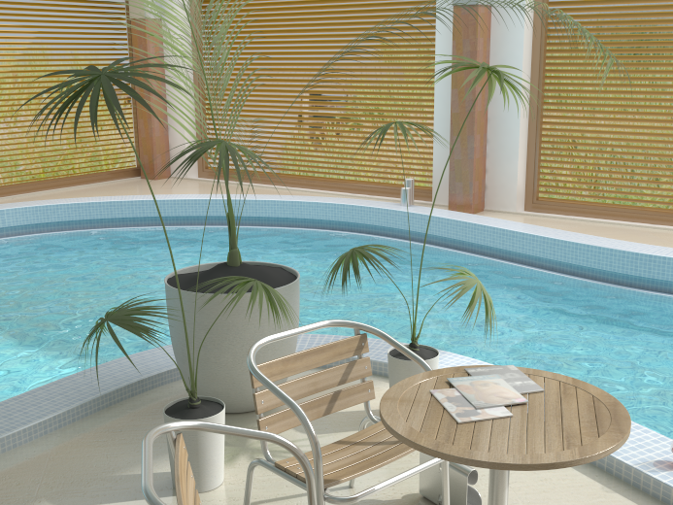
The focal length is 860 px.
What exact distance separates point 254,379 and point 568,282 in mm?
5243

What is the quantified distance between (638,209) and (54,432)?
6.78 m

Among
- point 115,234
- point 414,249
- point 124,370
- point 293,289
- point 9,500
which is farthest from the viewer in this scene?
point 115,234

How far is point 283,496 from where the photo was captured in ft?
11.1

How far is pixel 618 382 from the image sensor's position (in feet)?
17.2

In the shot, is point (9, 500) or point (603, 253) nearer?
point (9, 500)

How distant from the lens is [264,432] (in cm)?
247

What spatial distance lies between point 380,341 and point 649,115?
17.4 ft

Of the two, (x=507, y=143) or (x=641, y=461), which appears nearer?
(x=641, y=461)

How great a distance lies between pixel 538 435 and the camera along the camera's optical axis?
7.39 ft

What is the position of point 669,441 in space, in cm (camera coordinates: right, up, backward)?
(143, -81, -366)

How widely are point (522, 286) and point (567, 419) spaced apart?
204 inches

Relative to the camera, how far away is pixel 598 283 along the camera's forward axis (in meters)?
7.53

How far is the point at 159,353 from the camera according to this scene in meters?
4.82

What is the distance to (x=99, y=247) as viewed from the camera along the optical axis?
917cm

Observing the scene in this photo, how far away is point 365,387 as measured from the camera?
324cm

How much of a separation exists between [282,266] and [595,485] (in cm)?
188

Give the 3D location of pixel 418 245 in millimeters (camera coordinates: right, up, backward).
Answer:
(867, 76, -9139)

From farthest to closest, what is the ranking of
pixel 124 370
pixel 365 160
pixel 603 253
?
pixel 365 160
pixel 603 253
pixel 124 370

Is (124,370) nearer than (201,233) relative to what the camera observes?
Yes

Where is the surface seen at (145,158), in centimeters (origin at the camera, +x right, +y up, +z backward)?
(-271, 133, -1232)

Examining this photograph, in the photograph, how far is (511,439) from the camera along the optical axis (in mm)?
2232

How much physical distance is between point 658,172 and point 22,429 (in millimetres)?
14447
